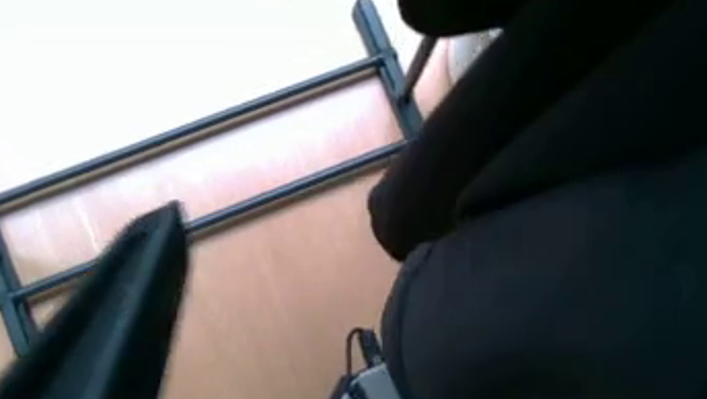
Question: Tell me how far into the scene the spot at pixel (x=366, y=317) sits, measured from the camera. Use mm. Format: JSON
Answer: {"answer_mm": 1190}

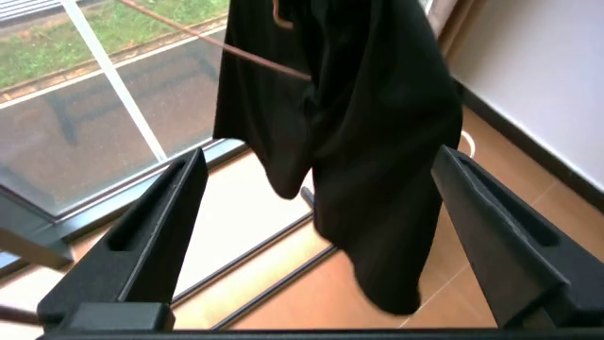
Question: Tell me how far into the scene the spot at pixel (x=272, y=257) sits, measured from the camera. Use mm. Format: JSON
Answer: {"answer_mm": 1218}

